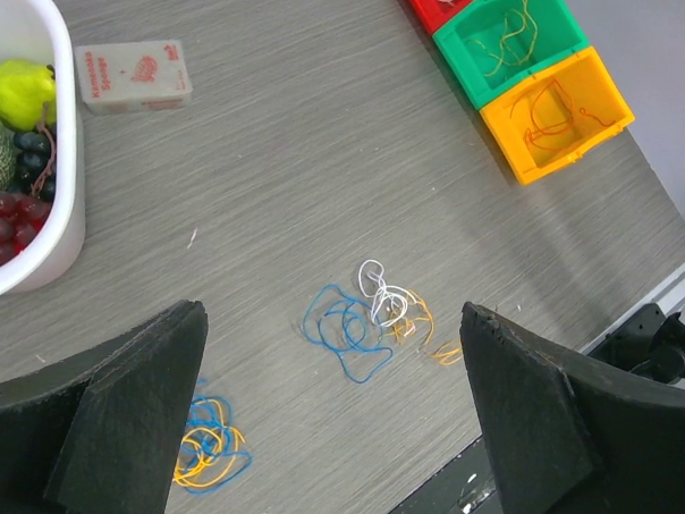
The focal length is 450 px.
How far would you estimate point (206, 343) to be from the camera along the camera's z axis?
474 millimetres

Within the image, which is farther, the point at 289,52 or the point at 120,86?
the point at 289,52

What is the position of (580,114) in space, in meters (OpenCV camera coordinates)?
(0.353, -0.212, 0.655)

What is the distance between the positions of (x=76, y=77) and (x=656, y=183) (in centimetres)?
82.5

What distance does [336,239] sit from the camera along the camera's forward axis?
0.537 meters

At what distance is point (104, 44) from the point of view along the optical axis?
48.0cm

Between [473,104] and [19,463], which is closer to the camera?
[19,463]

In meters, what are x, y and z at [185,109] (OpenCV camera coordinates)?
(-0.184, -0.172, 0.518)

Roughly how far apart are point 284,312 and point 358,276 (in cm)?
9.9

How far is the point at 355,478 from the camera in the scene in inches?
19.24

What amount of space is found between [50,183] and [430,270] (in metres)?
0.418

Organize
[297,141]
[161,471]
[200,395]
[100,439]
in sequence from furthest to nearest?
[297,141], [200,395], [161,471], [100,439]

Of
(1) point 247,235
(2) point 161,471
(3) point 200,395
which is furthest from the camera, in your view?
(1) point 247,235

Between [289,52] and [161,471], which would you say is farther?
[289,52]

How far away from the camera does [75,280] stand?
451mm

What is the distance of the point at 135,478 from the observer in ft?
0.319

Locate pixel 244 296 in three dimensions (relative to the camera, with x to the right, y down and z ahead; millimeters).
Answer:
(-109, 44, 495)

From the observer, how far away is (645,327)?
62.7 cm

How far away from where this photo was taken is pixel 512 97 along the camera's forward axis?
0.575m

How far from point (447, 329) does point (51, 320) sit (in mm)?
436

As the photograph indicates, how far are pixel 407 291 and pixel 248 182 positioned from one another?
0.231 metres

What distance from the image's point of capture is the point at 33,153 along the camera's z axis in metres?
0.397

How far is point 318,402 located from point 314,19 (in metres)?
0.487
